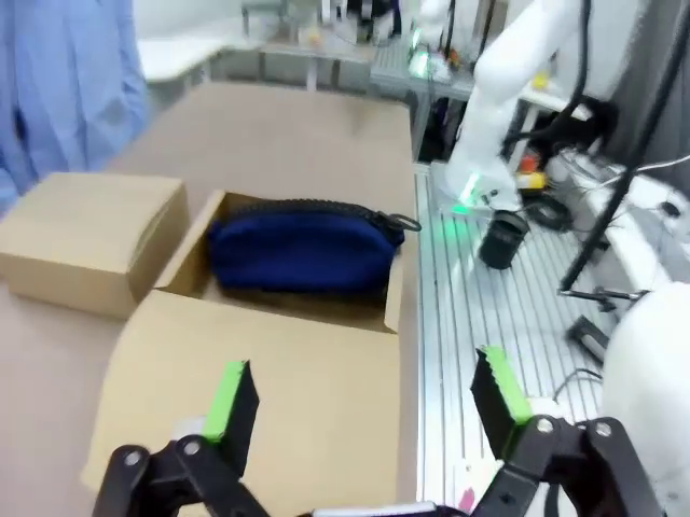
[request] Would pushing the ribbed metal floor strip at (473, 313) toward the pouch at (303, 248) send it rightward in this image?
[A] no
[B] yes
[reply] A
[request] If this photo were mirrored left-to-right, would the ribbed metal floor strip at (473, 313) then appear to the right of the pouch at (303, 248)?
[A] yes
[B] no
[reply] B
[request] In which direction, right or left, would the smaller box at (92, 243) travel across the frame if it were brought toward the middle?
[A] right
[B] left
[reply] A
